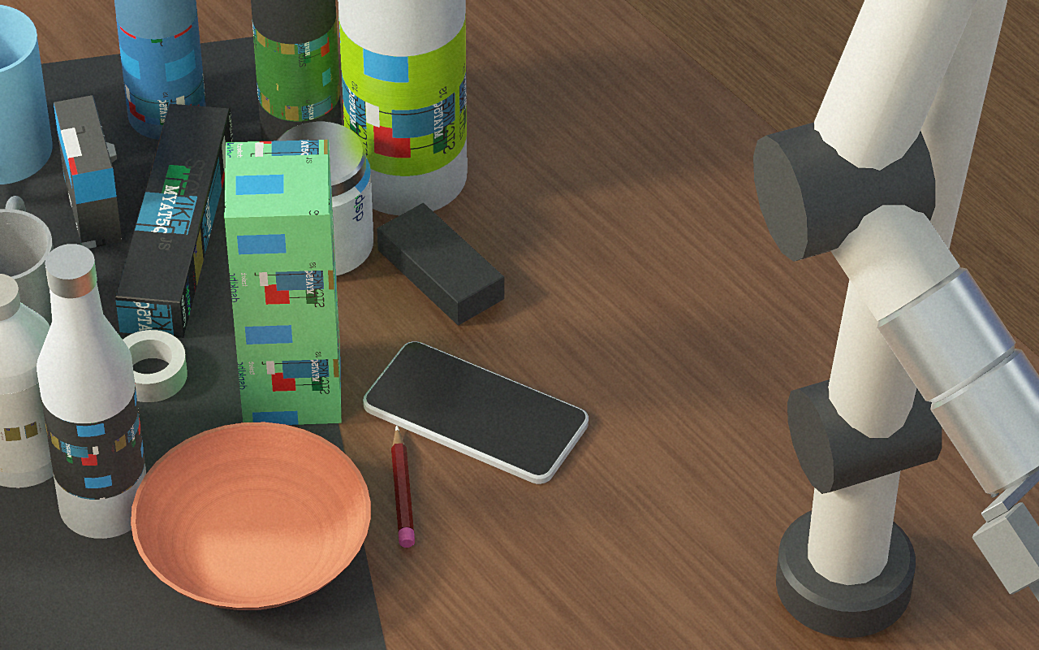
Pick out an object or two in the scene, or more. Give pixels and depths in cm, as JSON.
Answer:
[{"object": "pencil", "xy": [402, 491], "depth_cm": 210.0}]

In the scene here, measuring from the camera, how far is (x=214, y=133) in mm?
2292

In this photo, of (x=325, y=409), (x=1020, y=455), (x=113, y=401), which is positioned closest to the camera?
(x=1020, y=455)

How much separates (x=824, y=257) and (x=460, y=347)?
0.895ft

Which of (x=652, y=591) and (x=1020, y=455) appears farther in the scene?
(x=652, y=591)

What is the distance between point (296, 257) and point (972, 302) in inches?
21.87

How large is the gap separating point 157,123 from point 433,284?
0.263 metres

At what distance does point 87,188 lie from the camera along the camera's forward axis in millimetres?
2220

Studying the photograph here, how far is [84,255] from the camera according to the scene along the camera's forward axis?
76.30 inches

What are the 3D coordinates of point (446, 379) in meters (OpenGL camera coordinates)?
(-0.050, -0.038, -2.170)

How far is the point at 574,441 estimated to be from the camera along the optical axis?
2135 mm

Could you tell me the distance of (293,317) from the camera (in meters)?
2.073

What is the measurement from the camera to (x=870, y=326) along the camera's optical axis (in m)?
1.828

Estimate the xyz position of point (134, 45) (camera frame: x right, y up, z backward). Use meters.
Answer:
(-0.277, 0.200, -2.277)

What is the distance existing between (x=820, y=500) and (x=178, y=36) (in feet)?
2.004

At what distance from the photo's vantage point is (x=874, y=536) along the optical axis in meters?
1.986

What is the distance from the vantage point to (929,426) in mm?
1919

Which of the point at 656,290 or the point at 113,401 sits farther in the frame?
the point at 656,290
